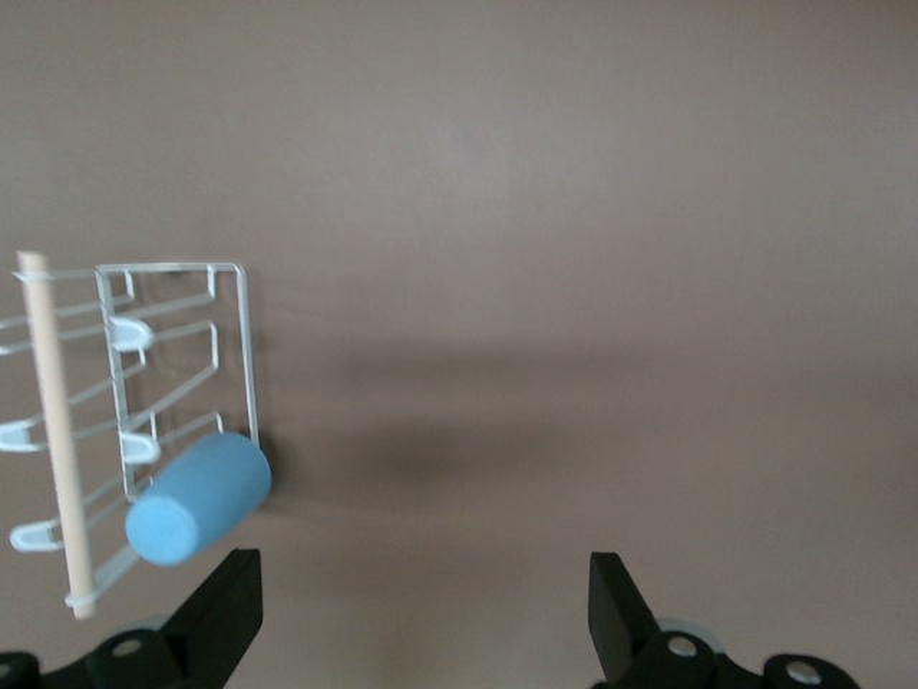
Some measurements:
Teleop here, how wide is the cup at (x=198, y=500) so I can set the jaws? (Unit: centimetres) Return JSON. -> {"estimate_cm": 7}
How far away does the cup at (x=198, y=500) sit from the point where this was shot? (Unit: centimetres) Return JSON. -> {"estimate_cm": 42}
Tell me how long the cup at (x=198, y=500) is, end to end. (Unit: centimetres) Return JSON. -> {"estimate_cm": 14}
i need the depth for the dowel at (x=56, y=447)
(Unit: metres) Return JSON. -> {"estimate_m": 0.36}
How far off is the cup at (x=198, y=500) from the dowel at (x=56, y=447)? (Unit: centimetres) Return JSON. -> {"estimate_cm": 10}
